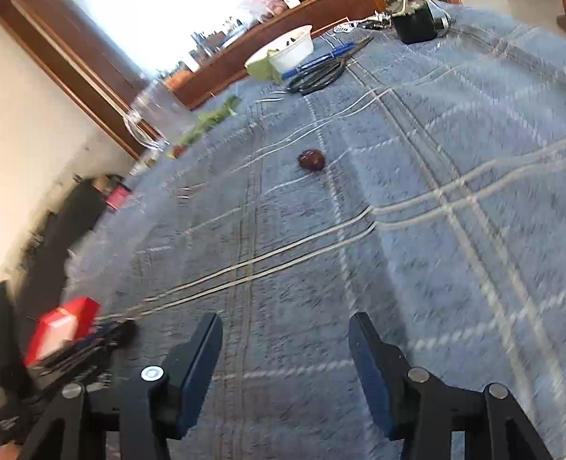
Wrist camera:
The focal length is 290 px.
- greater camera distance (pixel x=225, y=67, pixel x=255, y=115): pixel x=225, y=67
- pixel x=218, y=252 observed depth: 24 cm
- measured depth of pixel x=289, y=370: 13 cm
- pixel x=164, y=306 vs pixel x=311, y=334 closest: pixel x=311, y=334
